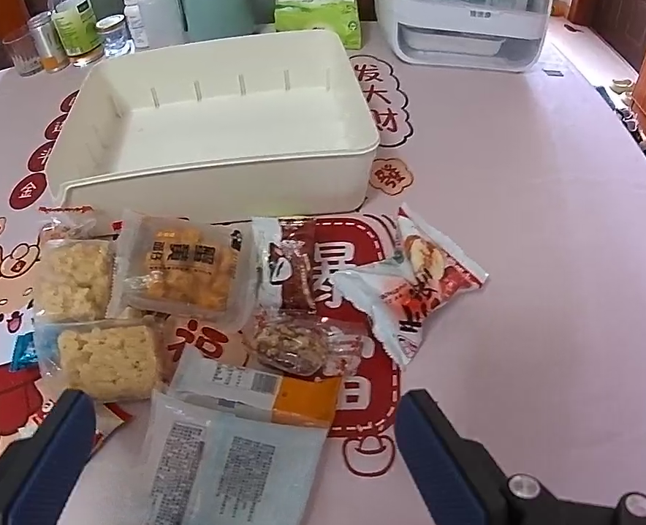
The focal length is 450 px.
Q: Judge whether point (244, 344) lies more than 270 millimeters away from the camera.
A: yes
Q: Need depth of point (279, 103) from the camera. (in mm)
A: 540 millimeters
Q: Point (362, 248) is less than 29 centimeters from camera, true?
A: no
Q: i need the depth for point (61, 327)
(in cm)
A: 30 centimeters
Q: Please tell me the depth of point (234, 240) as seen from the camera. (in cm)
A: 37 centimeters
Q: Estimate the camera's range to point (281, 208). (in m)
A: 0.41 meters
